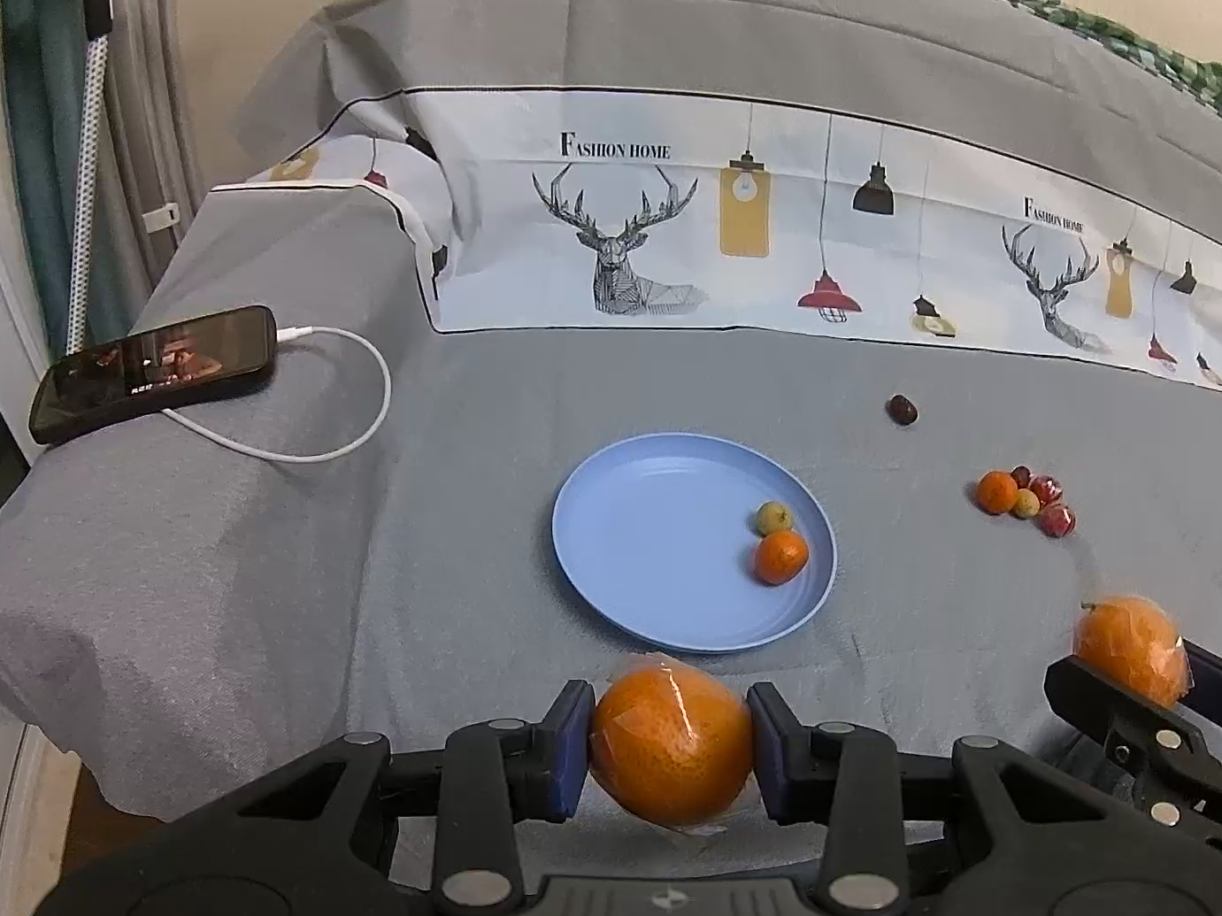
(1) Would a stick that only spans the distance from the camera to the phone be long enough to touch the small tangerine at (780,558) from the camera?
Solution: No
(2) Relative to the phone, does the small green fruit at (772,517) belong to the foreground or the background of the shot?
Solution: The background
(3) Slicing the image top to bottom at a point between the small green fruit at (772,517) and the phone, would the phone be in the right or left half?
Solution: Left
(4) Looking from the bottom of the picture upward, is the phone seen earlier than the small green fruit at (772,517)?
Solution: No
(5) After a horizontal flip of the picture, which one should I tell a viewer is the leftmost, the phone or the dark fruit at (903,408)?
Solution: The dark fruit
